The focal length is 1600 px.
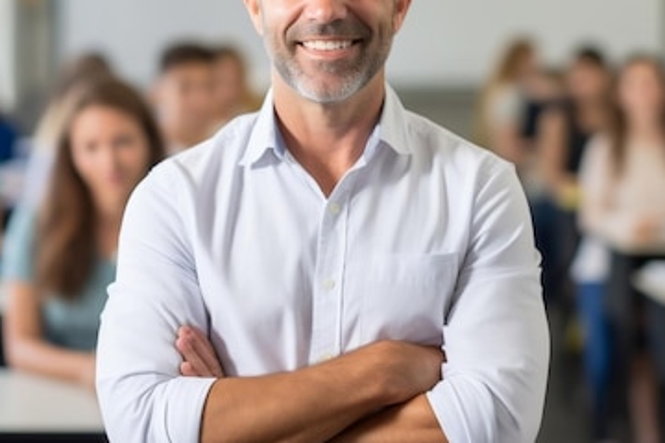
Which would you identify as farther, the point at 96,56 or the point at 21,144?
the point at 21,144

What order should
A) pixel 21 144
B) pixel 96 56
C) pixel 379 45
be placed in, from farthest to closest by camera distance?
pixel 21 144
pixel 96 56
pixel 379 45

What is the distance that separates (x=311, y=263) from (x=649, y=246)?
14.6 feet

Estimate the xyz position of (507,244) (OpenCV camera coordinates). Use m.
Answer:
(0.20, 0.03, 1.84)

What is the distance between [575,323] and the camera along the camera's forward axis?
874 centimetres

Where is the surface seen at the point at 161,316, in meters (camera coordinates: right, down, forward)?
(-0.19, 0.11, 1.83)

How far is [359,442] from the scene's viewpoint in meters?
1.81

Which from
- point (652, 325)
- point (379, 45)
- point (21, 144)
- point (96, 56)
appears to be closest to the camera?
point (379, 45)

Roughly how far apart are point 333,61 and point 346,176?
0.15 metres

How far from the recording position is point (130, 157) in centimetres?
370

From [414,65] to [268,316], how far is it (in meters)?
9.82

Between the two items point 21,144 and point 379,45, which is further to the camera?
point 21,144

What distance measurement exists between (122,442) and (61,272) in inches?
75.5

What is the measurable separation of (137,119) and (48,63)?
8000mm

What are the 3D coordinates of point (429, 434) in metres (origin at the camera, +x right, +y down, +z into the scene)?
(0.11, 0.24, 1.81)

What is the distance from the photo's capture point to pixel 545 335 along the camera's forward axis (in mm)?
1886

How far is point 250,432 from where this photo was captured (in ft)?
5.78

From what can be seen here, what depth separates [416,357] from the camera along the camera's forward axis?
1819 millimetres

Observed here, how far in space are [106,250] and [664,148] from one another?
3349 mm

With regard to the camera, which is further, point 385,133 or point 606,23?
point 606,23

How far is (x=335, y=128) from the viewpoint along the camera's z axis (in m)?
1.86

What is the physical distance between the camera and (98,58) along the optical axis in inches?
284

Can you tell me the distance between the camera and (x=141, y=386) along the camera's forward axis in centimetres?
181
